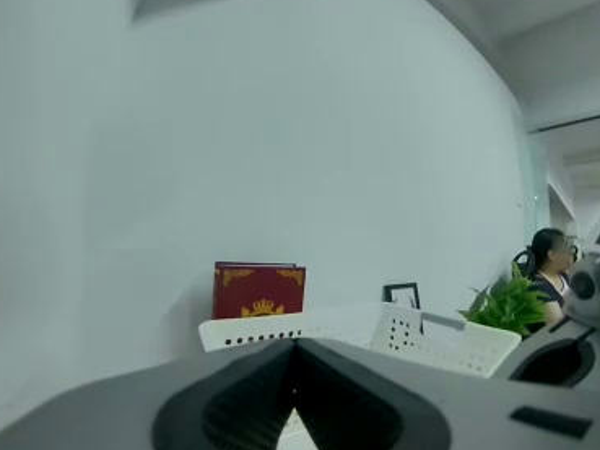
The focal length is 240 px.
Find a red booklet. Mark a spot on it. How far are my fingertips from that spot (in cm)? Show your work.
Where the fingertips would meet: at (308, 331), depth: about 11.0 cm
Red booklet: at (247, 289), depth: about 43.5 cm
Ahead = object depth - fingertip depth = 43.5 - 11.0 = 32.5 cm
Right of the fingertips: about -8.8 cm
Down from the fingertips: about 7.6 cm
Distance = sqrt(ahead^2 + right^2 + down^2) = sqrt(32.5^2 + (-8.8)^2 + 7.6^2) = 34.5 cm
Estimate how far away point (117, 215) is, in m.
0.442
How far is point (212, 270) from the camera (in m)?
0.519
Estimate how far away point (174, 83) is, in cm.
50.4
